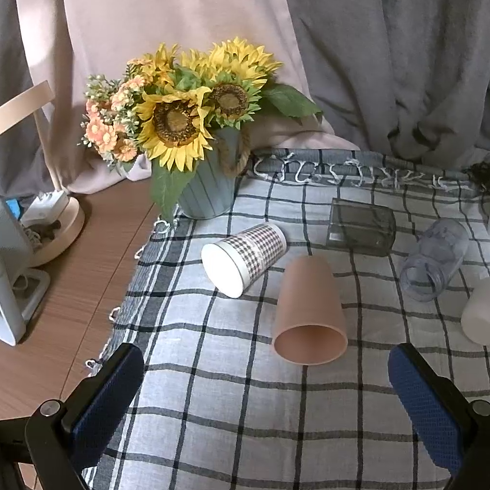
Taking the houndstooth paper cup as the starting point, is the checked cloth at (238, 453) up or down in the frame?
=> down
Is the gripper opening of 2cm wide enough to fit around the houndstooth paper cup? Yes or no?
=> no
